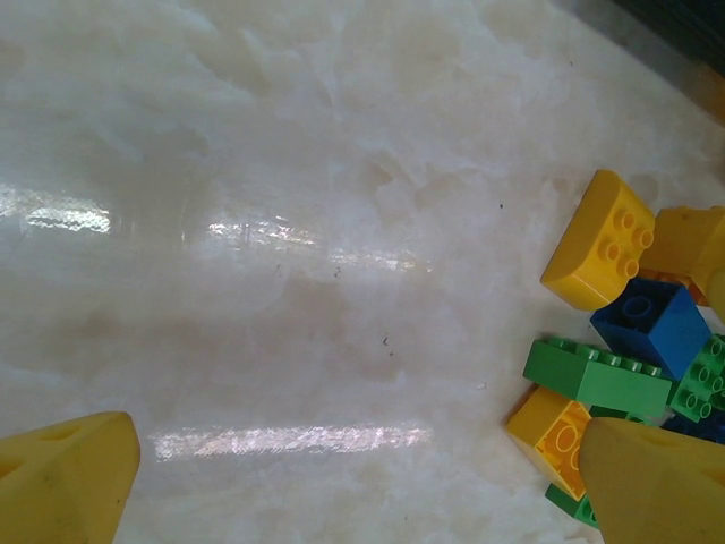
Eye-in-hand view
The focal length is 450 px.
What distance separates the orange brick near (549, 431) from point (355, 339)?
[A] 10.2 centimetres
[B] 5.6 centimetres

[A] 10.2 centimetres

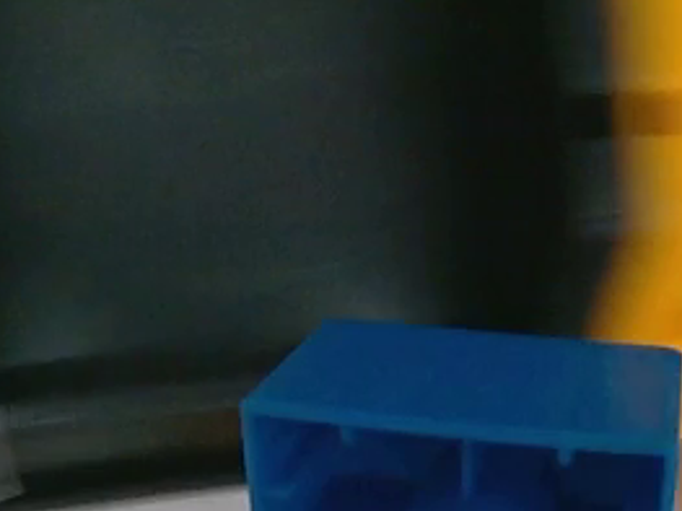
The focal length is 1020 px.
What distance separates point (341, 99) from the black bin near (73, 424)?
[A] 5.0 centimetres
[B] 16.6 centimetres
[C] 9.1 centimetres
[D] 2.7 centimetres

[C] 9.1 centimetres

